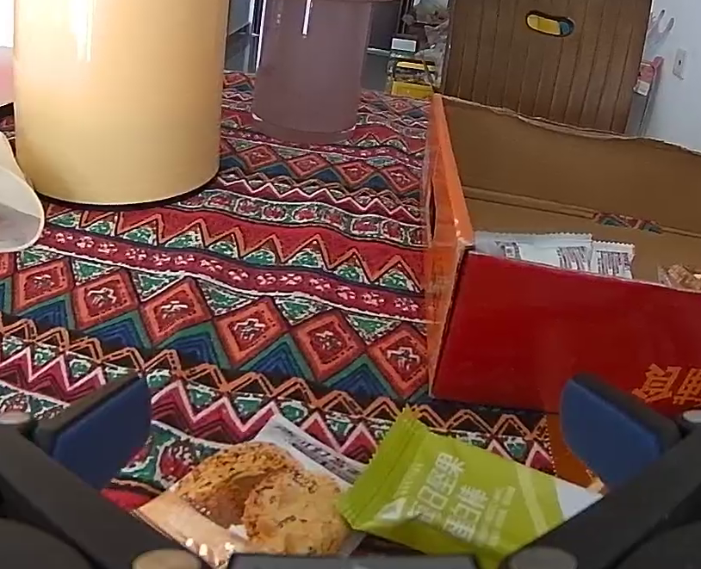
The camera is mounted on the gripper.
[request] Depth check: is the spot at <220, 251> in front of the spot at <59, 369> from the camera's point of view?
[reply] No.
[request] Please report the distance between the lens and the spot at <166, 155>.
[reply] 14.4 inches.
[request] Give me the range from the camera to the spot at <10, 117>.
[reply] 18.4 inches.
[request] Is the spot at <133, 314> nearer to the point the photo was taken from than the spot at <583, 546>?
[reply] No.
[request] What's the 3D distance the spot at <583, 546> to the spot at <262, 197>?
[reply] 14.2 inches.
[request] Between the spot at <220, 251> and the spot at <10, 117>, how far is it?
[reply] 10.7 inches.
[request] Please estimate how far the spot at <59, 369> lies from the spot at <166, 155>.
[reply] 6.6 inches.
